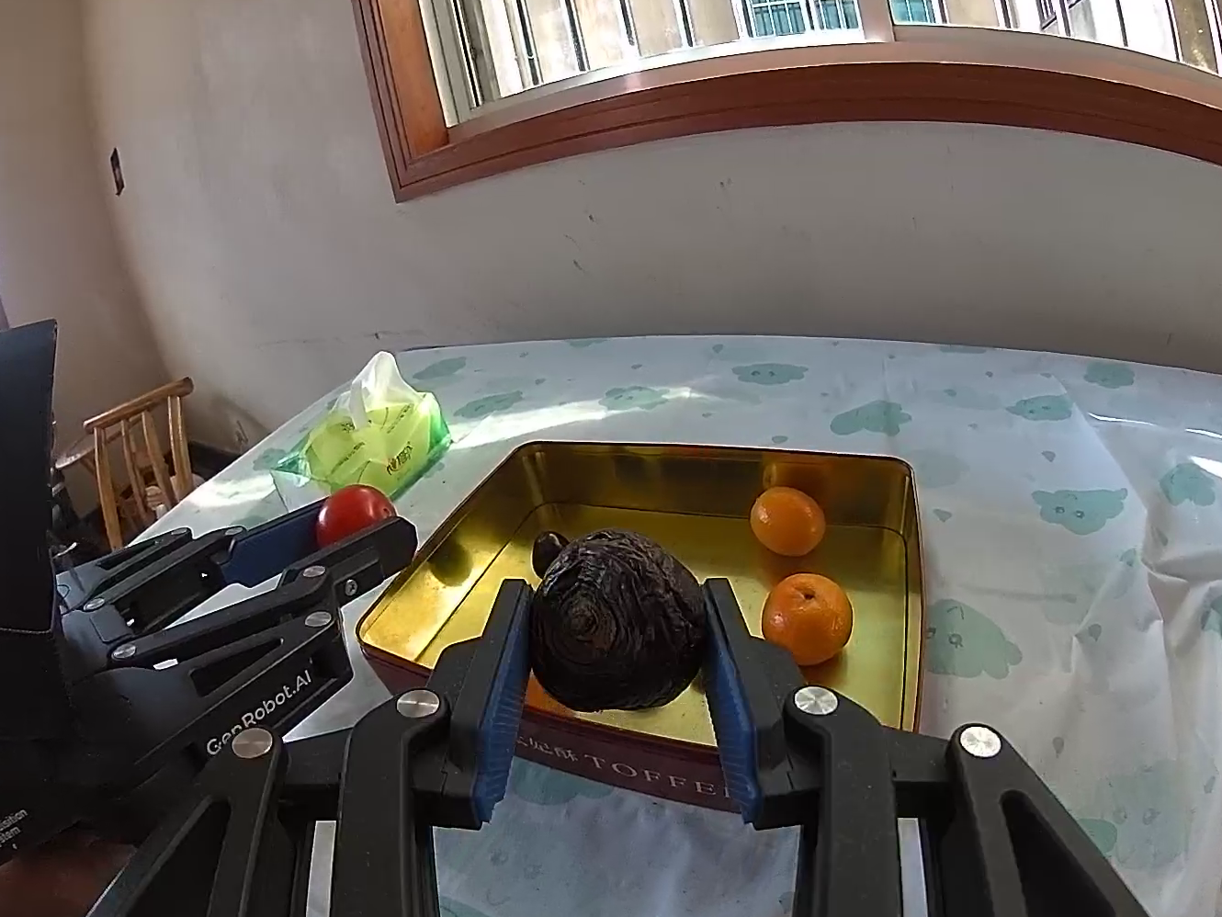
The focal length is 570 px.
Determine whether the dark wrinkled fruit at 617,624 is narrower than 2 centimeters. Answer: No.
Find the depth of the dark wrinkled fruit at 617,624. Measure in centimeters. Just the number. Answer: 10.2
